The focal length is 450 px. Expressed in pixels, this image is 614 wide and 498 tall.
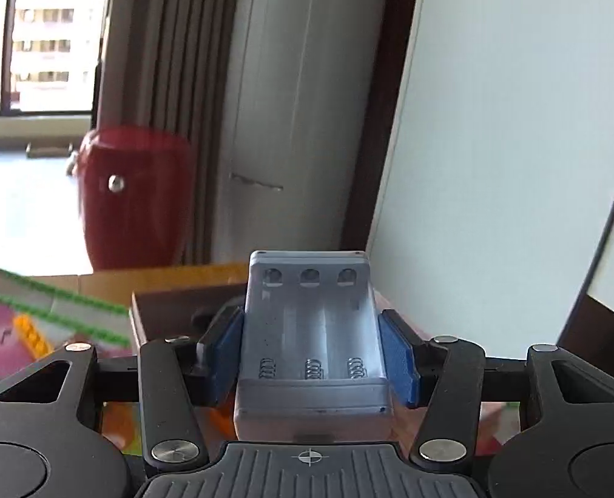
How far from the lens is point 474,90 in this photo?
615mm

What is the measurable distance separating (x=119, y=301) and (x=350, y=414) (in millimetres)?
366

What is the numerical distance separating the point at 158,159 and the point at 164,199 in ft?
0.272

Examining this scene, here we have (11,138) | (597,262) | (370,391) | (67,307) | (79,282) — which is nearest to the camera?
(370,391)

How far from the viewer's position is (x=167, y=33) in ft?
3.249

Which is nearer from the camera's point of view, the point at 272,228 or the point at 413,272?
the point at 413,272

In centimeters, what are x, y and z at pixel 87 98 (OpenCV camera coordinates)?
(-140.5, -93.5, 254.2)

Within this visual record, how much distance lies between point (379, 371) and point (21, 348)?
1.082 ft

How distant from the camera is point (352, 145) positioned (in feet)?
3.525

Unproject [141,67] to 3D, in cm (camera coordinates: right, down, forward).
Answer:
(-41.4, -44.5, 101.3)

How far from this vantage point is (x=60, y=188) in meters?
1.974

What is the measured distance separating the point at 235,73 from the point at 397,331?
3.184 feet

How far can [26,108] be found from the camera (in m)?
2.415

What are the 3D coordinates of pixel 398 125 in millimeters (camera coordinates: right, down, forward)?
(165, -219, 780)

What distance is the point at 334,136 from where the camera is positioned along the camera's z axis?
102.2 centimetres

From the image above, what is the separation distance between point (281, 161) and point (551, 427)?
953 mm

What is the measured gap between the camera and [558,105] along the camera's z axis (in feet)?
1.611

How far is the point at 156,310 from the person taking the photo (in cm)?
32.0

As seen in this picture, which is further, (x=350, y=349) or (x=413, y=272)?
(x=413, y=272)

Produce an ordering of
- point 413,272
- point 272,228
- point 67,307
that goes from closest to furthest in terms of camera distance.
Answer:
1. point 67,307
2. point 413,272
3. point 272,228

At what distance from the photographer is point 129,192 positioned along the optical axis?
2.728ft

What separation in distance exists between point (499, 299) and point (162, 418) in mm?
626

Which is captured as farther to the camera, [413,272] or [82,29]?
[82,29]
